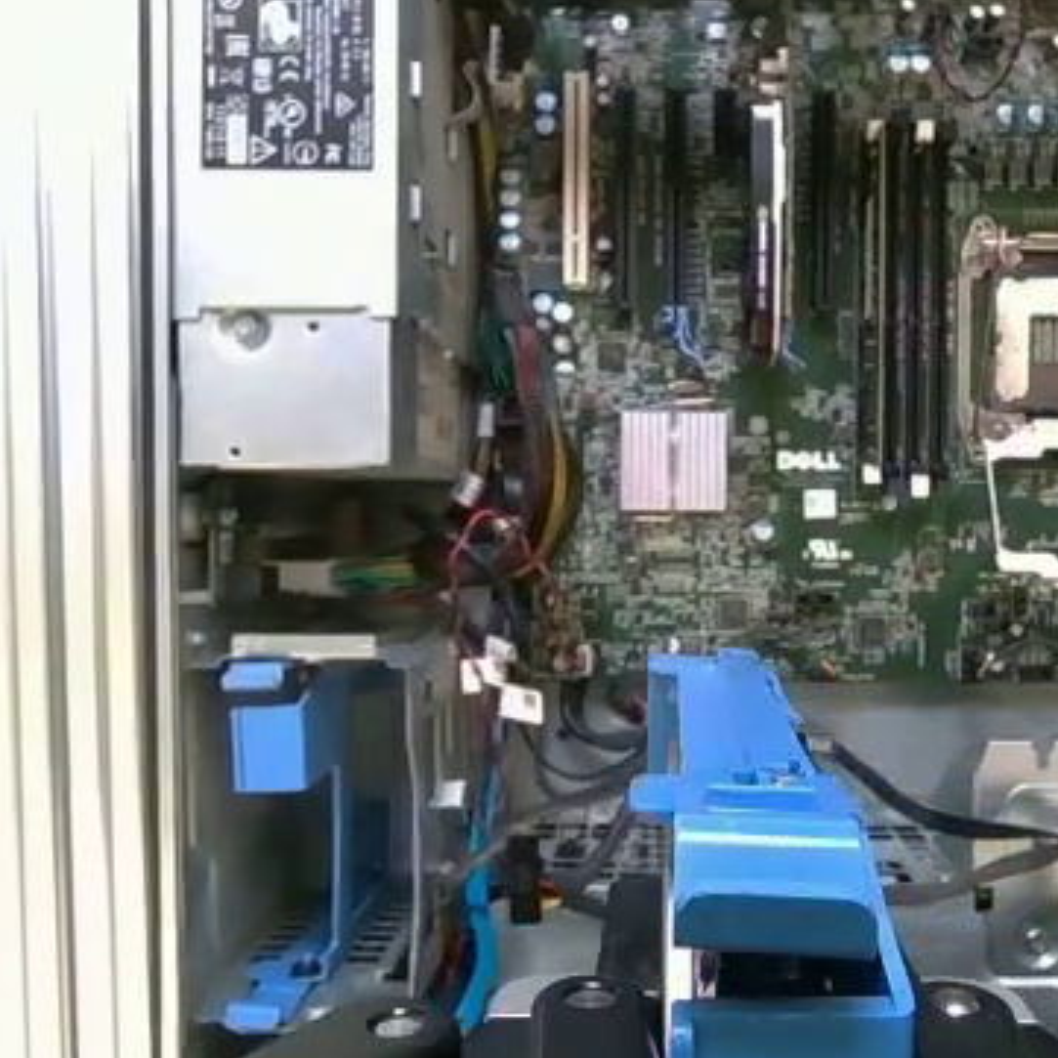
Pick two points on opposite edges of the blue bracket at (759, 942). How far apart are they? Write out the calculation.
Physical size ≈ 2.0 cm
Edge pixels: (685, 952), (891, 925)
Apparent size = √((891 - 685)² + (952 - 925)²) = 208 px
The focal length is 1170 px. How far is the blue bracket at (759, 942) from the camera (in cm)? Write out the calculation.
Distance = focal length × physical size / apparent size = 1170 × 2.0 / 208 = 11.2 cm
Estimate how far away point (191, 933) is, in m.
0.36
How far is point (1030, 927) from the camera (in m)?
0.41
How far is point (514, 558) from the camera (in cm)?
43.9
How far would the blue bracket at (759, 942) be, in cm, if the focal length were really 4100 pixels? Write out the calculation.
Distance = focal length × physical size / apparent size = 4100 × 2.0 / 208 = 39.4 cm
